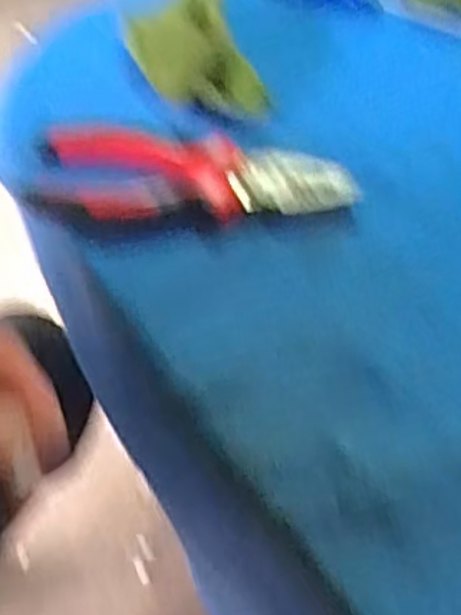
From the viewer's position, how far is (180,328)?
0.368 meters

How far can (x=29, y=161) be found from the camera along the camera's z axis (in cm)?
40.7

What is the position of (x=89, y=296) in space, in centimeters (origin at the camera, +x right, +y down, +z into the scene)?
(-6.9, -0.5, 39.9)

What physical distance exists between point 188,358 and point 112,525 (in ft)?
2.098

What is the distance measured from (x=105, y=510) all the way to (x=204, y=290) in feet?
2.072

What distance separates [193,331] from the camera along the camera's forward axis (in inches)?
14.45

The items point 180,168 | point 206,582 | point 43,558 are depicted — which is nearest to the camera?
point 180,168

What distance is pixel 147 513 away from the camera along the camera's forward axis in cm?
95.7

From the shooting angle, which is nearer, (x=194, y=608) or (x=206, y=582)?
(x=206, y=582)

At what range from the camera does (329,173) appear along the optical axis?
0.405 metres

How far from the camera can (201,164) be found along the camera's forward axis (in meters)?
0.395

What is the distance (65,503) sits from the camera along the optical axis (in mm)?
938

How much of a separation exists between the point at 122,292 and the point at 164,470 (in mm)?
115

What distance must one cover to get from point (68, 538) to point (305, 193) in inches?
25.90

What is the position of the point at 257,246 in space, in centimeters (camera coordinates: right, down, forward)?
(1.3, -2.9, 38.9)

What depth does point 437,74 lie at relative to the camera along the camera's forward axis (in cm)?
46.1

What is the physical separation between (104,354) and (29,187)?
9.4 centimetres

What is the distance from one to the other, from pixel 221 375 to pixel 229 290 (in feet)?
0.140

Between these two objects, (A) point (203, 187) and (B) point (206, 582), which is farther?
(B) point (206, 582)

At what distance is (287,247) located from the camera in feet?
1.282

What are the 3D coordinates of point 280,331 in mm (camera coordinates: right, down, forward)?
(23, 10, 368)

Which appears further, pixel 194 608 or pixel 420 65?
pixel 194 608

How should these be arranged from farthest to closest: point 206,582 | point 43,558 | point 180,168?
1. point 43,558
2. point 206,582
3. point 180,168
